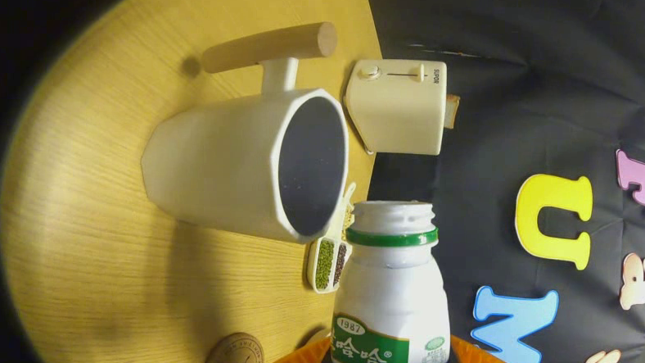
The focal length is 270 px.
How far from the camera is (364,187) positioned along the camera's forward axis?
0.70 m

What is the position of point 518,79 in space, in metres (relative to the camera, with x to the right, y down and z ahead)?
(0.758, -0.563, 0.844)

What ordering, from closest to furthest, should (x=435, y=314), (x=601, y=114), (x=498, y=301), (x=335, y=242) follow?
(x=435, y=314) < (x=335, y=242) < (x=498, y=301) < (x=601, y=114)

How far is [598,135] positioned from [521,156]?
18.71 inches

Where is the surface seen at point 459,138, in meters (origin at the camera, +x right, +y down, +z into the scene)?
(0.441, -0.185, 0.809)

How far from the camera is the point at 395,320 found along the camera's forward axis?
3.28 inches

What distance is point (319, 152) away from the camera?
0.18m

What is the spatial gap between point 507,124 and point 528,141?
10.5 cm

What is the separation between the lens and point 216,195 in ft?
0.42

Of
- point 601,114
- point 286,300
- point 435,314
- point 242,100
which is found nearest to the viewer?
point 435,314

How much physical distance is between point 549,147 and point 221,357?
1095 millimetres

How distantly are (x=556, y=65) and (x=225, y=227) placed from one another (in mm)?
1483

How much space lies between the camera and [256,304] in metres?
0.27

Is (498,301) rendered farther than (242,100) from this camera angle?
Yes

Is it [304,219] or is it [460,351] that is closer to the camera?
[460,351]

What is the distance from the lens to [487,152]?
0.76 m

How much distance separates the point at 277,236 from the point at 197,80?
0.16m

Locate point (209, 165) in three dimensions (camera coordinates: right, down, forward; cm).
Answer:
(-5.8, -1.2, 12.9)

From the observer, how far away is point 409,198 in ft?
2.56

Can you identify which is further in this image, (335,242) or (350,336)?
(335,242)

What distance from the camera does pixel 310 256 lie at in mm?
397

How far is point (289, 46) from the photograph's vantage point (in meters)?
0.13

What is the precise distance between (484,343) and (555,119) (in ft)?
3.28
